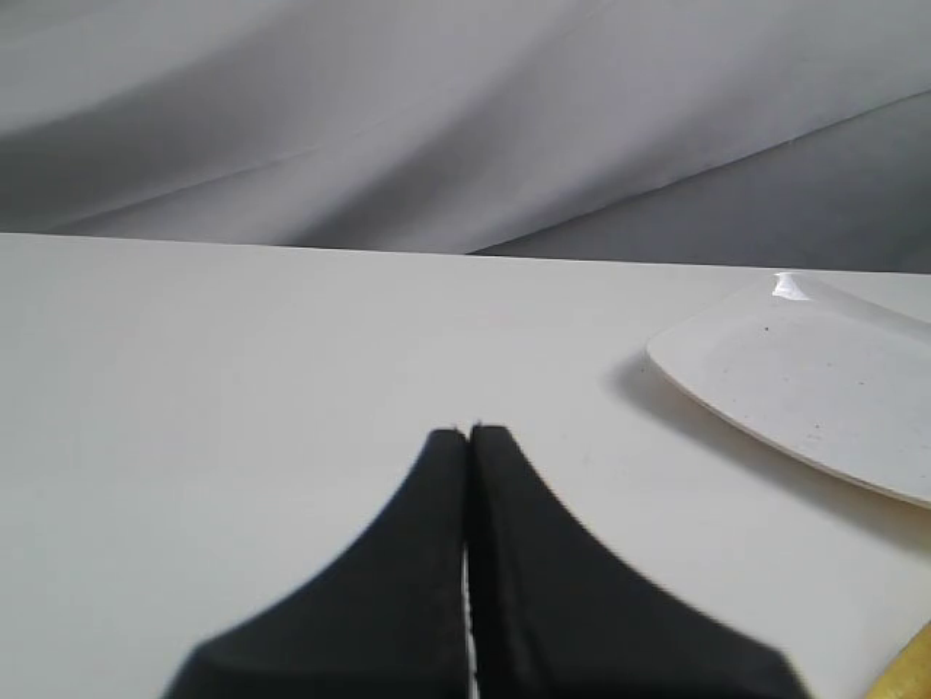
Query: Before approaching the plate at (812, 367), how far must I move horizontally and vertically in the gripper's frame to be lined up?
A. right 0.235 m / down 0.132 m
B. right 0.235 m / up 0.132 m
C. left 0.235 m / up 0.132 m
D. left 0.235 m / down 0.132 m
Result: A
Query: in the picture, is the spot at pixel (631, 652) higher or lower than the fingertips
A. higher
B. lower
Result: B
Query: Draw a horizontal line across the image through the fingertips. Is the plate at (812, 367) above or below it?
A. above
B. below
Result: A
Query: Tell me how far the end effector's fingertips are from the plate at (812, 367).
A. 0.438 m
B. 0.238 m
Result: A
